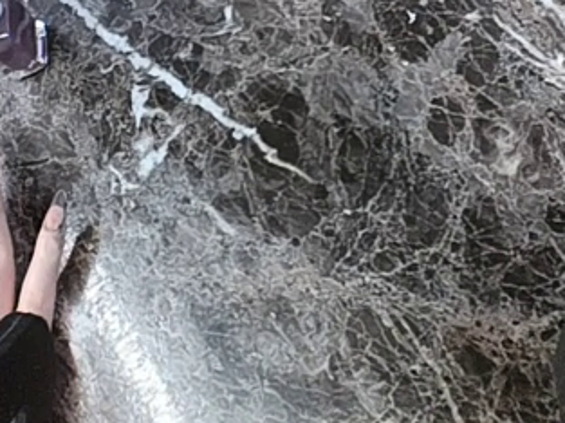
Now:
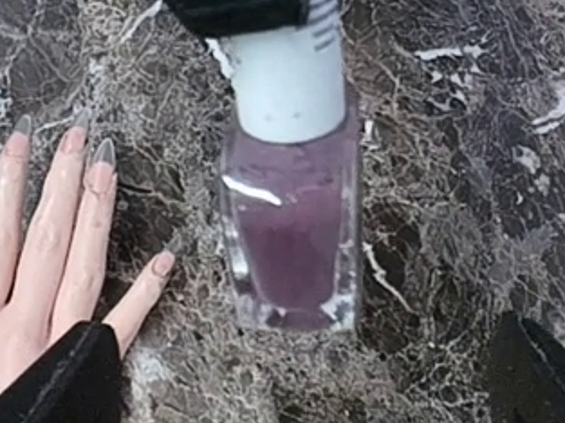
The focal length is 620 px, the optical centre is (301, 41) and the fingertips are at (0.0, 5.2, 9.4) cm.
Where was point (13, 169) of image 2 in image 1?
out of view
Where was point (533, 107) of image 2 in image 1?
out of view
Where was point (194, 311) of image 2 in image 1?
[105, 256]
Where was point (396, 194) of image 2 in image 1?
[269, 66]
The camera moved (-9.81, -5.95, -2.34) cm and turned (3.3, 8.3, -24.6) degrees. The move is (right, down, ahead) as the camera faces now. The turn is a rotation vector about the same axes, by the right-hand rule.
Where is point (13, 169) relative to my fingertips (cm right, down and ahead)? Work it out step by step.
Same point in image 1: out of view, so can't triangulate
Estimated depth ~ 22.9 cm
Right of the camera ~ -11.7 cm
Down from the camera ~ 5.1 cm
Offset = (right, down, depth) - fingertips = (-11.7, 5.1, 22.9) - (0.0, 5.2, 9.4) = (-11.7, -0.1, 13.5) cm
Would the fingertips close on that exact spot? no
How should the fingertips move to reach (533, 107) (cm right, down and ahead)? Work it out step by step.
Same point in image 1: out of view, so can't triangulate
Estimated depth ~ 30.9 cm
Right of the camera ~ 12.1 cm
Down from the camera ~ 3.4 cm
Offset = (right, down, depth) - fingertips = (12.1, 3.4, 30.9) - (0.0, 5.2, 9.4) = (12.1, -1.8, 21.5) cm
Would the fingertips close on that exact spot? no
